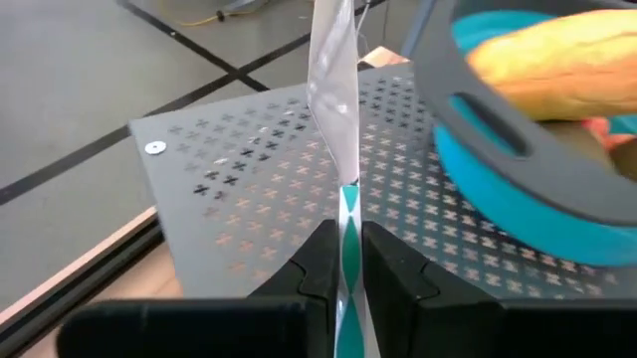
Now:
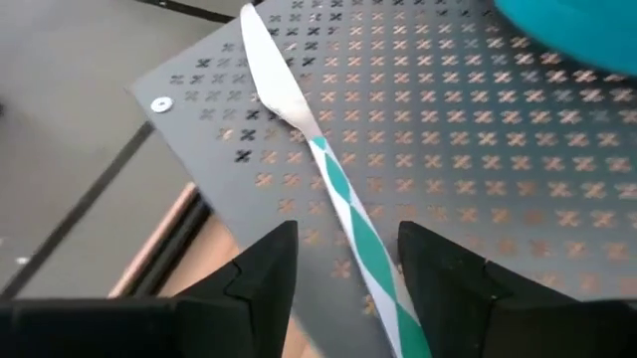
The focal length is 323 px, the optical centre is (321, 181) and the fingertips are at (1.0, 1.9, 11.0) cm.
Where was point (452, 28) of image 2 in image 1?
[405, 159]
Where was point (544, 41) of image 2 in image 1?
[466, 196]
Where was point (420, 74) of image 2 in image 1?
[372, 188]
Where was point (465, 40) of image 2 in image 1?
[412, 172]
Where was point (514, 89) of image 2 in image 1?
[437, 222]
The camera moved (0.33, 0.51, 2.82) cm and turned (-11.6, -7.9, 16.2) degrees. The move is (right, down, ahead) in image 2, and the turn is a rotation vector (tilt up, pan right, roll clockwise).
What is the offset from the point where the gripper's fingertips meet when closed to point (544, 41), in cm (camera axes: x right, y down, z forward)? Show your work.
Match in image 1: (466, 196)
Lens distortion: small
With the camera's turn undone = (466, 196) rotated by (11.6, 7.9, -16.2) degrees = (516, 77)
Disparity in y = 77 − 41 = 36 px
Pixels from centre = 77 − 181 = -104 px
Depth = (focal length × move down − pixels from centre × move ahead) ÷ disparity = (323 × 0.51 − (-104) × 2.82) ÷ 36 = (164.73 − (-293.28)) ÷ 36 = 458.01 ÷ 36 = 12.7 cm
Right of the camera ≈ 8.9 cm
Down from the camera ≈ -5.6 cm
From the fingertips = (right, down, depth) − fingertips = (8.9, -5.6, 12.7) − (1.0, 1.9, 11.0) = (7.9, -7.5, 1.7) cm
Would closing now pinch that exact spot? no
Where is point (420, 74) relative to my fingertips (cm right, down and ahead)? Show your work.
Match in image 1: (372, 188)
Lens distortion: small
With the camera's turn undone = (372, 188) rotated by (11.6, 7.9, -16.2) degrees = (411, 100)
Disparity in y = 100 − 74 = 26 px
Pixels from centre = 100 − 181 = -81 px
Depth = (focal length × move down − pixels from centre × move ahead) ÷ disparity = (323 × 0.51 − (-81) × 2.82) ÷ 26 = (164.73 − (-228.42)) ÷ 26 = 393.15 ÷ 26 = 15.1 cm
Right of the camera = (x − centre x) × depth ÷ focal length = (420 − 321) × 15.1 ÷ 323 = 4.6 cm
Down from the camera = (y − centre y) × depth ÷ focal length = (74 − 181) × 15.1 ÷ 323 = -5.0 cm
From the fingertips = (right, down, depth) − fingertips = (4.6, -5.0, 15.1) − (1.0, 1.9, 11.0) = (3.6, -6.9, 4.1) cm
Would closing now pinch that exact spot? no
